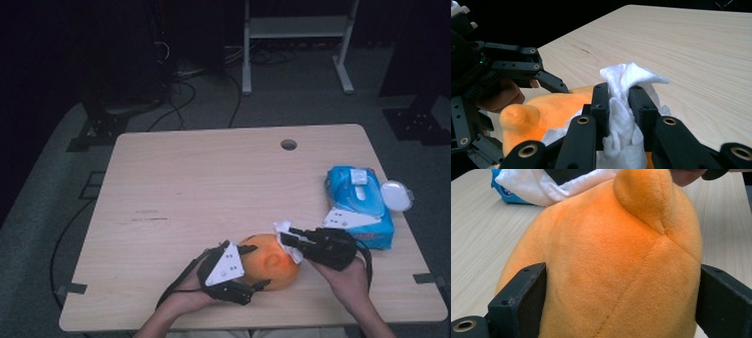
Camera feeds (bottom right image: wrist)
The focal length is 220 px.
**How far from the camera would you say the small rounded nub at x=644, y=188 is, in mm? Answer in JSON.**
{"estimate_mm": 72}

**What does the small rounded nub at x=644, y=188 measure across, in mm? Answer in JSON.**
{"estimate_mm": 22}

